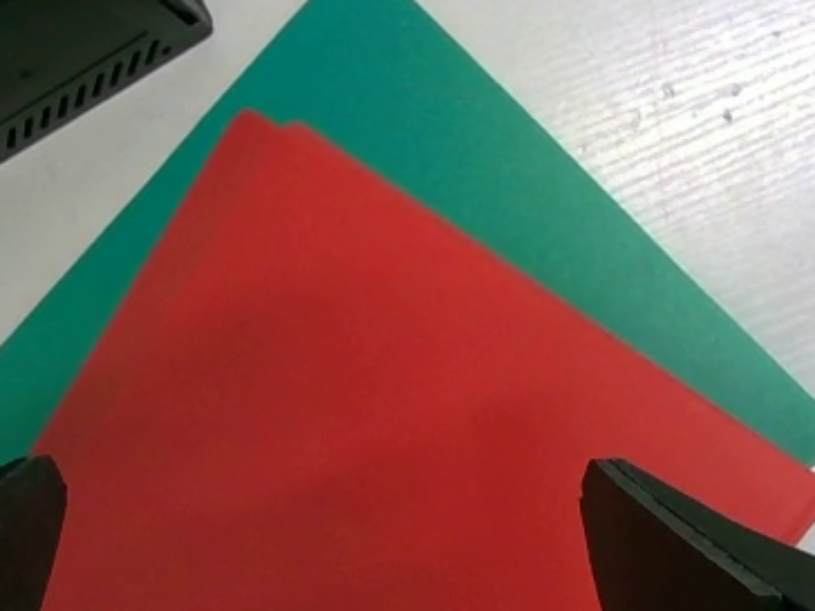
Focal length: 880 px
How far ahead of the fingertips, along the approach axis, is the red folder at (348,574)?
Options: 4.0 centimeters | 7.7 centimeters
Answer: 4.0 centimeters
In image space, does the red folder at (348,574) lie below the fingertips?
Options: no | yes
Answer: yes
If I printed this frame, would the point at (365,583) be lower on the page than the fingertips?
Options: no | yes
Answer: yes
